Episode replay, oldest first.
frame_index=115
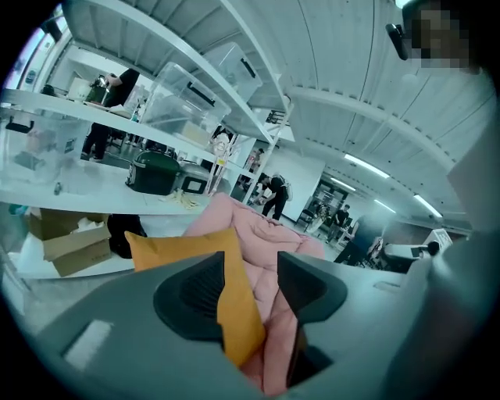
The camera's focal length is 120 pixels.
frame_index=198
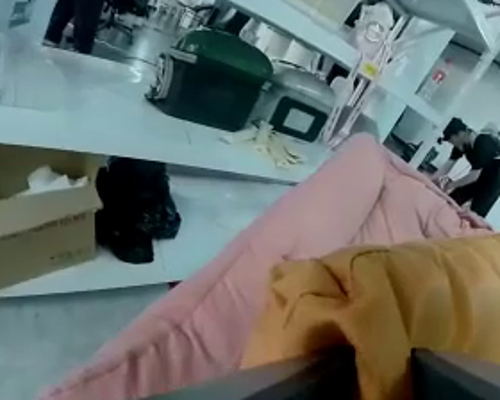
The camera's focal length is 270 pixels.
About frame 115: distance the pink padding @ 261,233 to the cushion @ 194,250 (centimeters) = 31.7
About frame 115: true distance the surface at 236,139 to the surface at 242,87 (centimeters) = 84.1
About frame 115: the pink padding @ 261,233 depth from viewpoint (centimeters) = 54.9
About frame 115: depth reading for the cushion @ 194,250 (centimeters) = 32.1
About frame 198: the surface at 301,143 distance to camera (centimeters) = 109.2
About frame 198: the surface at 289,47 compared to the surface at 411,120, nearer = surface at 289,47
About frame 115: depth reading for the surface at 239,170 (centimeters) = 101.4
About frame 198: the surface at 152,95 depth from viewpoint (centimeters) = 83.4
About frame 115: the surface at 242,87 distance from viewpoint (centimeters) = 68.2
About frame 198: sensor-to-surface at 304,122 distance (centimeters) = 107.4
